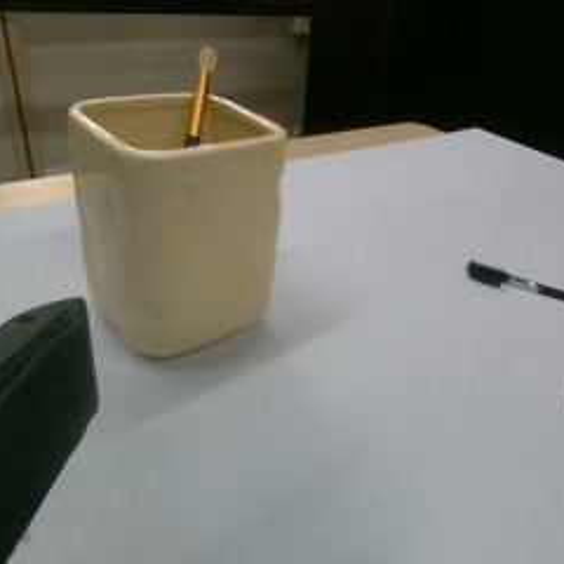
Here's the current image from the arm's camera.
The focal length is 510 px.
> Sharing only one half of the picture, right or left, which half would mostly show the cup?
Left
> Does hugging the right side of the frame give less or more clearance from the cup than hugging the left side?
More
